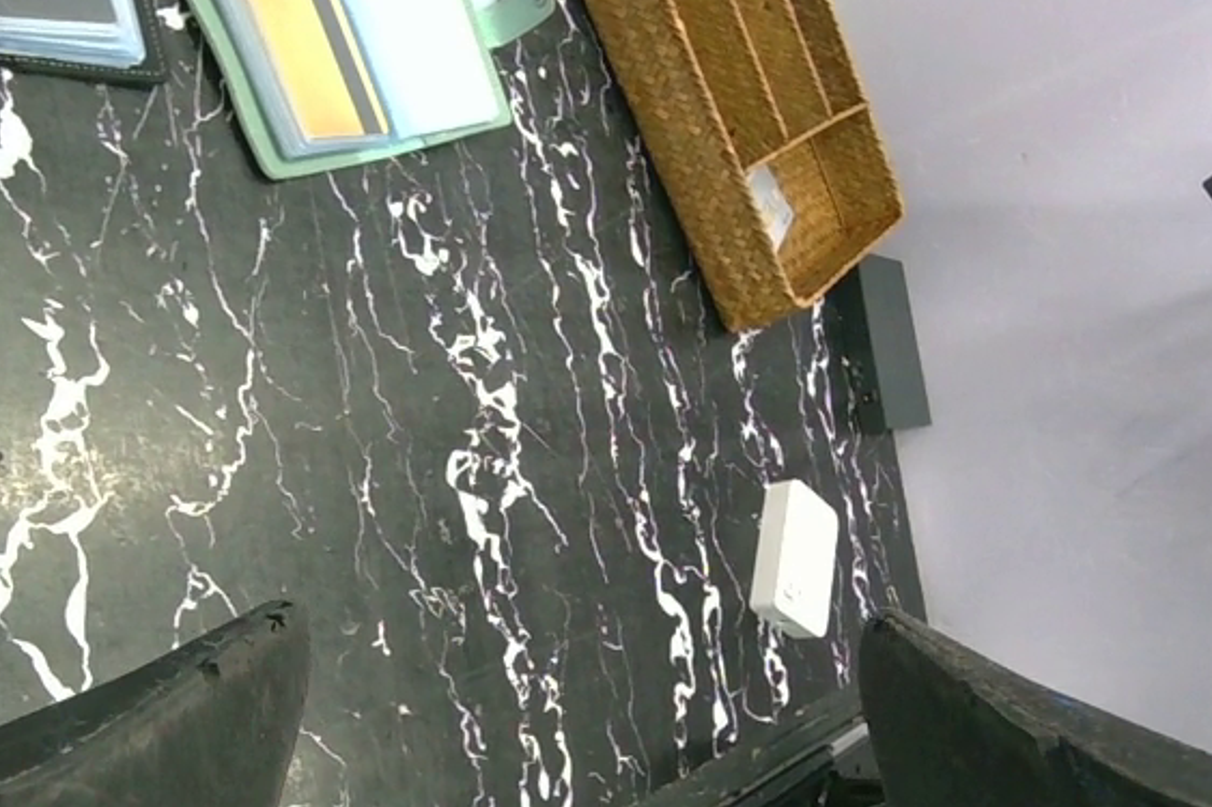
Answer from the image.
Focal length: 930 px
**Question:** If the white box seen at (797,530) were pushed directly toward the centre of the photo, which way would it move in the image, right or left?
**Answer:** left

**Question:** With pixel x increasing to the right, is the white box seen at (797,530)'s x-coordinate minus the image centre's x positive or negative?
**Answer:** positive

